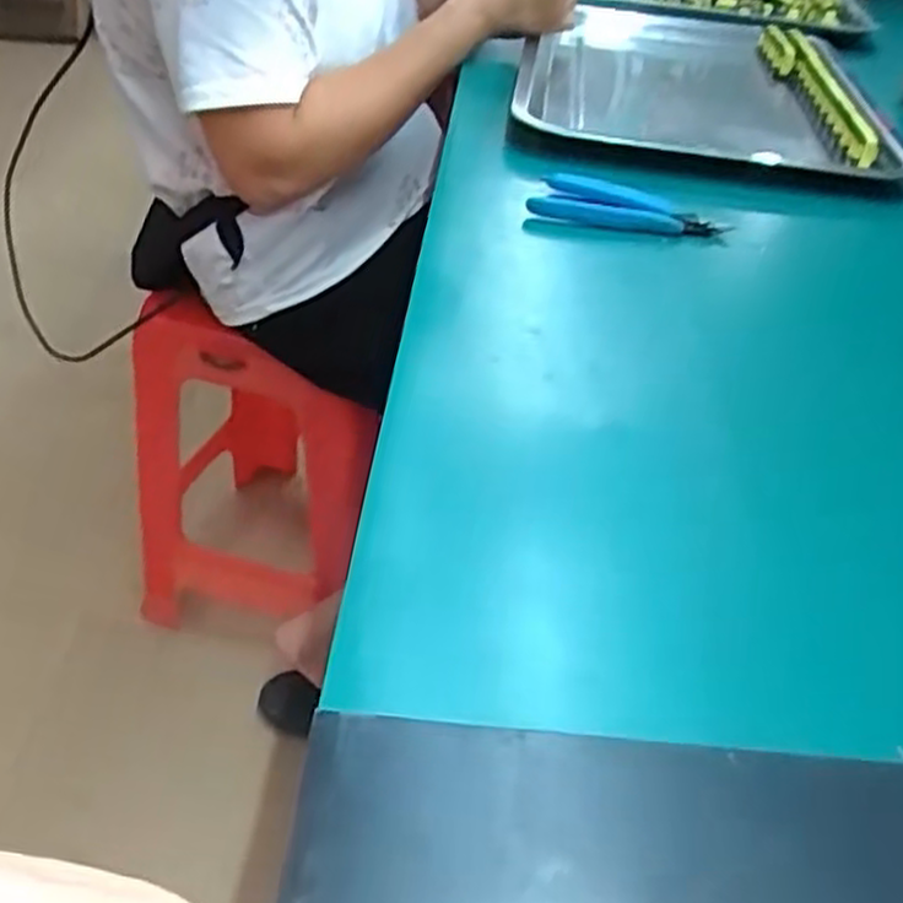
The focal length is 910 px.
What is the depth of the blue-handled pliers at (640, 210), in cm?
56.6
